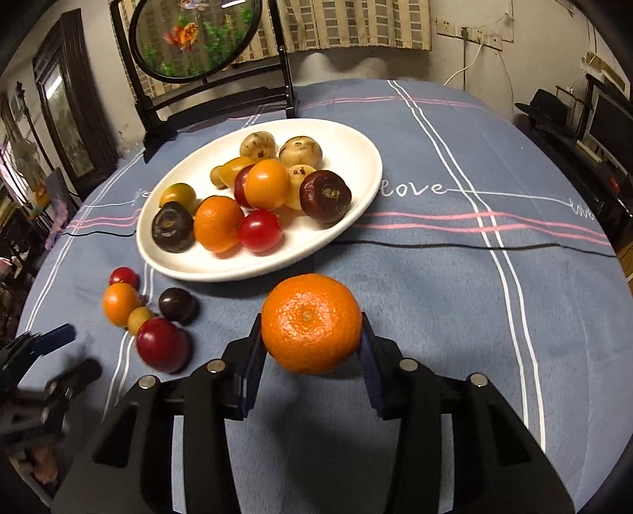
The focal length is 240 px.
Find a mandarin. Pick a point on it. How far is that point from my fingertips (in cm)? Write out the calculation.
Where the fingertips would meet: pixel (315, 325), depth ≈ 12.9 cm
Mandarin: pixel (311, 316), depth ≈ 9.6 cm
Ahead = object depth - fingertip depth = 9.6 - 12.9 = -3.3 cm
Right of the fingertips ≈ -0.2 cm
Down from the fingertips ≈ -1.3 cm
Total distance = √(ahead² + right² + down²) = √((-3.3)² + (-0.2)² + (-1.3)²) = 3.6 cm
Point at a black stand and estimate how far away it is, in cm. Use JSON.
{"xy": [159, 131], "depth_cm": 43.7}
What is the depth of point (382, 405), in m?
0.063
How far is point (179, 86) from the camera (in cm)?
84.4
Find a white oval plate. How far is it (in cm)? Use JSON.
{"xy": [350, 154], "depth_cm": 23.8}
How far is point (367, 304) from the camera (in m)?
0.152
